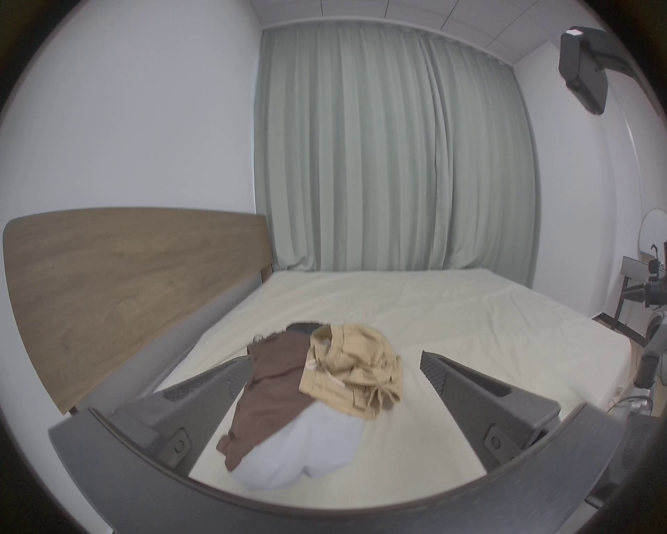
Distance of pixel (x=167, y=286) from the lens (metres)?
~0.456 m
How much distance lies between pixel (x=253, y=194) and pixel (x=375, y=241), point to point (metres)?
~1.057 m
What's the camera depth reading for pixel (x=266, y=386) (metres)?
~0.349 m
Hey, which is nearer the camera, pixel (x=424, y=314) or pixel (x=375, y=241)?
pixel (x=424, y=314)
Tell me the distance from the viewpoint to pixel (x=273, y=162). Use metres.
~1.232 m
Pixel (x=183, y=355) — depth (metres)?
~0.538 m
